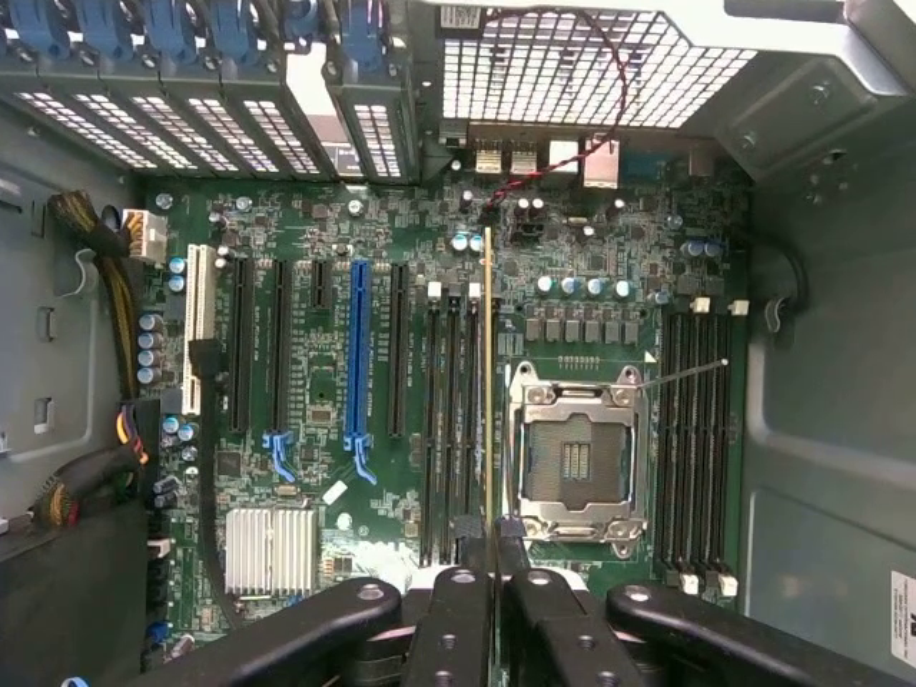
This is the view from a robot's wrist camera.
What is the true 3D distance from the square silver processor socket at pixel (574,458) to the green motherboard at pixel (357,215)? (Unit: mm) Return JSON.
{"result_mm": 173}

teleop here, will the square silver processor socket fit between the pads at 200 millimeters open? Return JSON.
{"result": true}

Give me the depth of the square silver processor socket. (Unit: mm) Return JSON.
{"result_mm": 299}

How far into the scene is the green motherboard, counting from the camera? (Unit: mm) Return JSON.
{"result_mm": 298}

